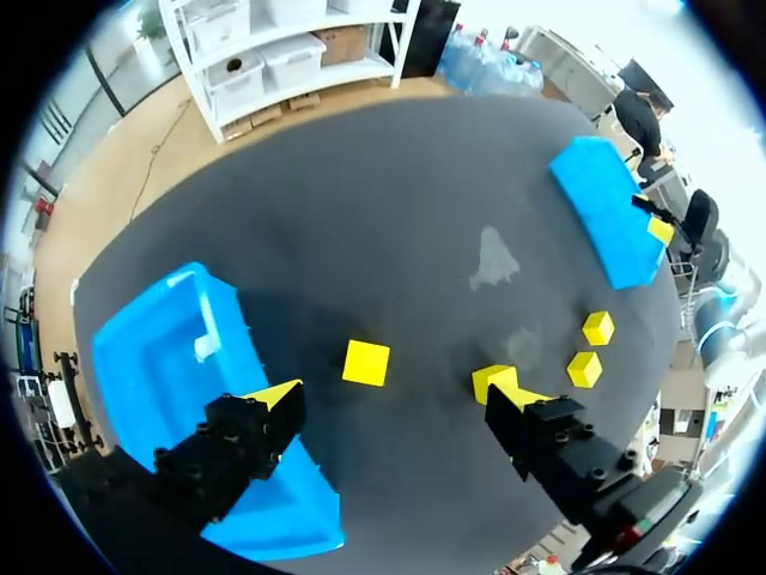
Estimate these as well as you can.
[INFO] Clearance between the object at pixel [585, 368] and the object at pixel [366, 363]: 21.7 centimeters
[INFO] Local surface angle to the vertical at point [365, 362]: 88 deg
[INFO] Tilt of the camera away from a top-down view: 14 deg
